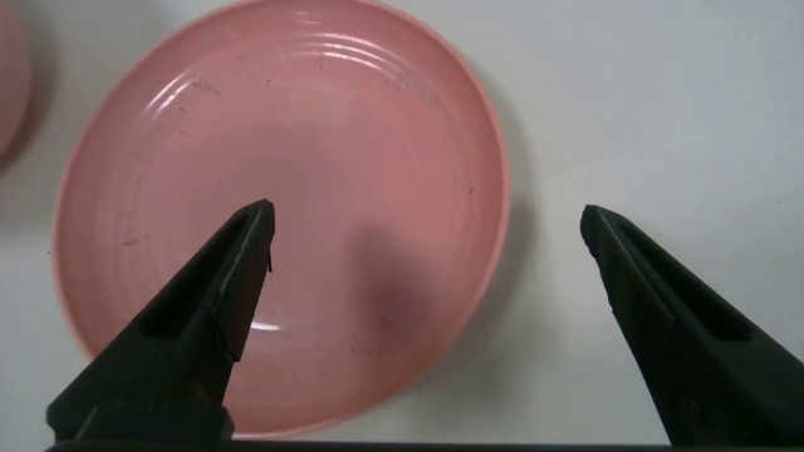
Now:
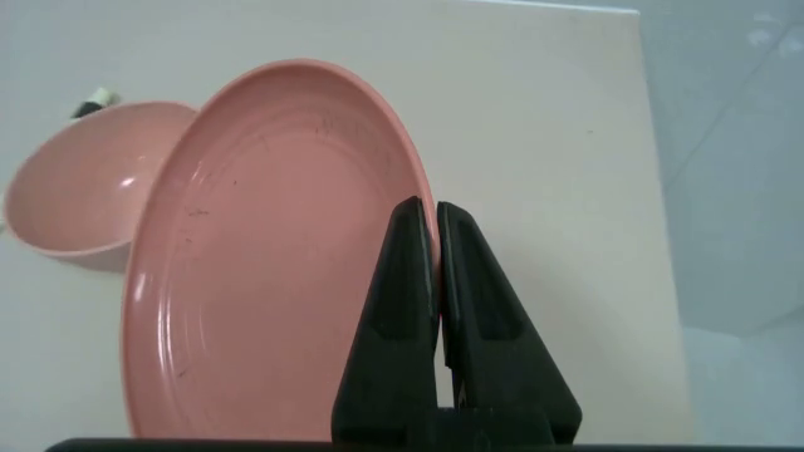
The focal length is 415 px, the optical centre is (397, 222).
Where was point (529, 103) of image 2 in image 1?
out of view
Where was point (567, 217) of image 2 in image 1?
[664, 84]
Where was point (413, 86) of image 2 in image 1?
out of view
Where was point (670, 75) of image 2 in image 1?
out of view
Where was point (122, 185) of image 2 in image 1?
out of view
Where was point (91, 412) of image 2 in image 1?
out of view
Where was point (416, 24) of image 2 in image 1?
out of view
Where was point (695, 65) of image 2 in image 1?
out of view
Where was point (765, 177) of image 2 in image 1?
out of view
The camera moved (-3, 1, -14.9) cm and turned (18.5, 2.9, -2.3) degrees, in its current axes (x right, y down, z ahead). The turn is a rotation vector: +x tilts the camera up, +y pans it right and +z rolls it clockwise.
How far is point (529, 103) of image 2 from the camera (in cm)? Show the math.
Match in image 1: out of view, so can't triangulate
Estimated depth ≈ 45.0 cm
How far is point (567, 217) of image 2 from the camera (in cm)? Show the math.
Match in image 1: (664, 84)
Lens distortion: small
Corrected for the turn = (664, 84) rotated by (-18.5, -2.9, 2.3) degrees = (626, 234)
Disparity in x = 626 - 567 = 59 px
Pixels from centre = 626 - 397 = 229 px
Depth = (focal length · move right - pixels from centre · move ahead) / disparity = (415 · (-3) - 229 · (-14.9)) / 59 = (-1245 - (-3412.1)) / 59 = 2167.1 / 59 = 36.7 cm
